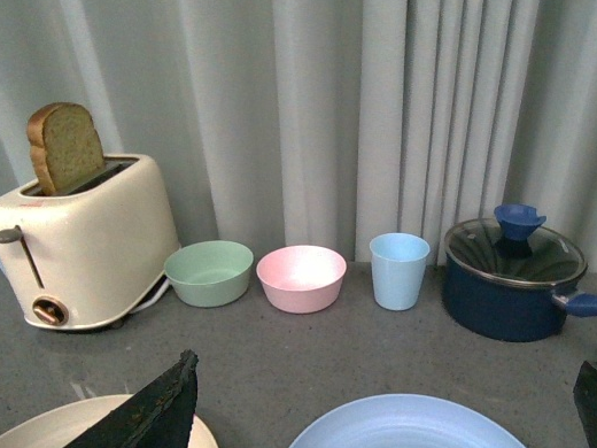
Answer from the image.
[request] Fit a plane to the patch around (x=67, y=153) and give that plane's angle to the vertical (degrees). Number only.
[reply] 0
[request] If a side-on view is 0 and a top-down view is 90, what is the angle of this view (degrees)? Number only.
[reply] 25
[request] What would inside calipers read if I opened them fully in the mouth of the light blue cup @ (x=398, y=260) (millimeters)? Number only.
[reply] 74
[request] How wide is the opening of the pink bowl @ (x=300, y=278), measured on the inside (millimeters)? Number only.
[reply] 110
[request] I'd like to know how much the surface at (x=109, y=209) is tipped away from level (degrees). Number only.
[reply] 83
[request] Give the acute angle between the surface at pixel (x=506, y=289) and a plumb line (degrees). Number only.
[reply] 3
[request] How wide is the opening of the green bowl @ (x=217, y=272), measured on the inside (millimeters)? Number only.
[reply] 111
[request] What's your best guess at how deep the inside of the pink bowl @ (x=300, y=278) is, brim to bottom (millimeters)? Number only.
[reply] 41
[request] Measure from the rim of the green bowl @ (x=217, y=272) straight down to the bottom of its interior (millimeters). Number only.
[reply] 38
